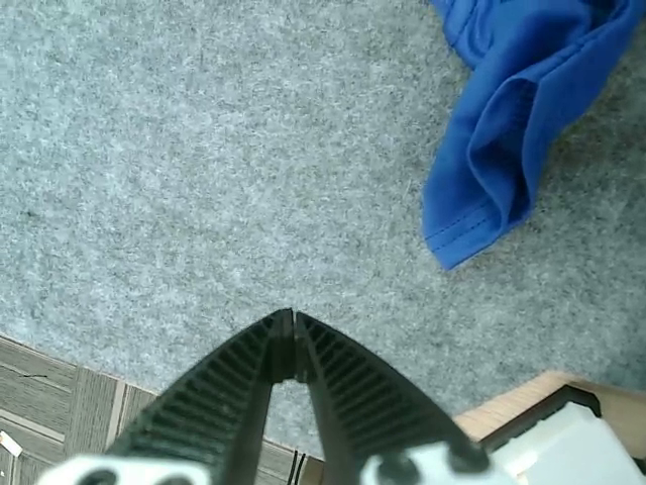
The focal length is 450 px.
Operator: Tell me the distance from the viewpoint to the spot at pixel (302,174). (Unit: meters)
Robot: I'd say 0.209 m.
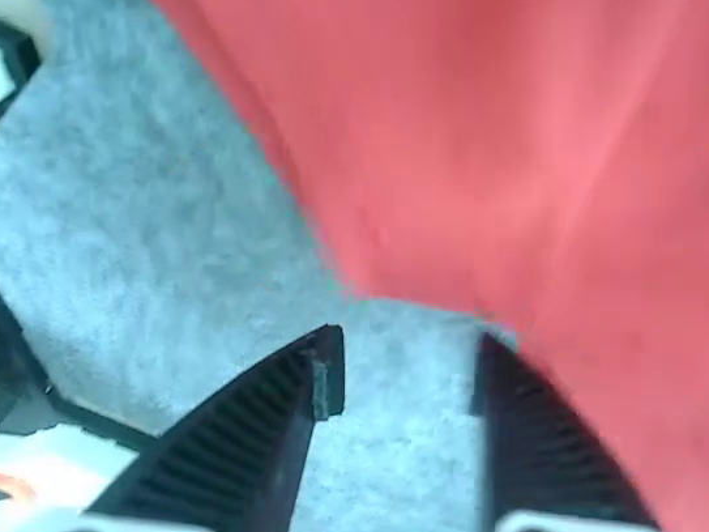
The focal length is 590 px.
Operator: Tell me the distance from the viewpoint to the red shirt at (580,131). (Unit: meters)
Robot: I'd say 0.124 m.
